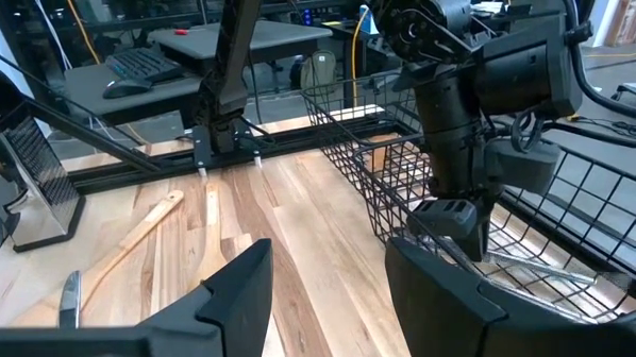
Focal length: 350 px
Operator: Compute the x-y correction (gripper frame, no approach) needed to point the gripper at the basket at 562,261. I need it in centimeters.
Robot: right 29.4 cm, down 16.5 cm
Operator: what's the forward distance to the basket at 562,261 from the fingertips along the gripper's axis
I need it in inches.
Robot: 10.0 in
